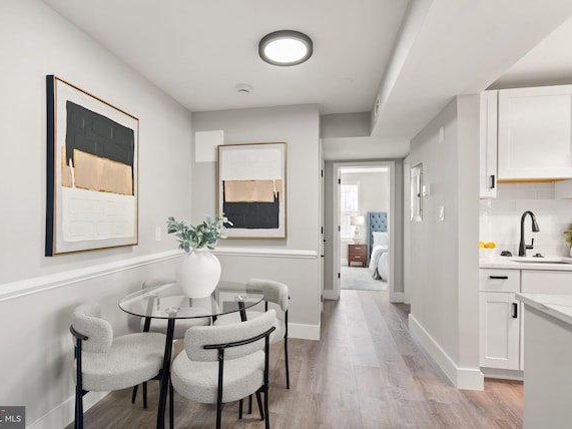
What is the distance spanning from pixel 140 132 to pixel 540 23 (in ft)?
8.90

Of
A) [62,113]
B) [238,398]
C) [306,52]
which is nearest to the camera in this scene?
[238,398]

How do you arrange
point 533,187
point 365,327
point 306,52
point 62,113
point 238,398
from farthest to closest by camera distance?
point 365,327
point 533,187
point 306,52
point 62,113
point 238,398

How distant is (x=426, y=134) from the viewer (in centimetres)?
321

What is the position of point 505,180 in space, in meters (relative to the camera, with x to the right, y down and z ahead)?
(1.87, -0.29, 2.69)

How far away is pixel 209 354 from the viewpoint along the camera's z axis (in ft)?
4.56

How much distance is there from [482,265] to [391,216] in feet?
7.93

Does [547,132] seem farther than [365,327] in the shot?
No

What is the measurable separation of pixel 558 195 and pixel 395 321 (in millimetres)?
2131

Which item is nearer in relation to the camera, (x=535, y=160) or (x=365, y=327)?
(x=535, y=160)

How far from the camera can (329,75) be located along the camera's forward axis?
2705 millimetres

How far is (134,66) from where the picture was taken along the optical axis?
99.4 inches

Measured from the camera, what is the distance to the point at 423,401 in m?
2.19

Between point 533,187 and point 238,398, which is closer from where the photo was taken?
point 238,398

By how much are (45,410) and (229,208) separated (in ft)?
7.25

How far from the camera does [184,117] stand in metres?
3.42

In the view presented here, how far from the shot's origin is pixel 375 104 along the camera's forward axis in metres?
3.24

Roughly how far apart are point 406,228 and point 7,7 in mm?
4735

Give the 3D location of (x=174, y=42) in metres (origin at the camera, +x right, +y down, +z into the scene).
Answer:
(-0.80, -1.23, 2.19)

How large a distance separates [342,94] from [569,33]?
5.46 feet

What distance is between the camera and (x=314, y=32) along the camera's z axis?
2087 millimetres

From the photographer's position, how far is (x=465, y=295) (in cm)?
241

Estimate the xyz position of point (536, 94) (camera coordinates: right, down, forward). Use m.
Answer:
(2.01, -0.96, 2.55)
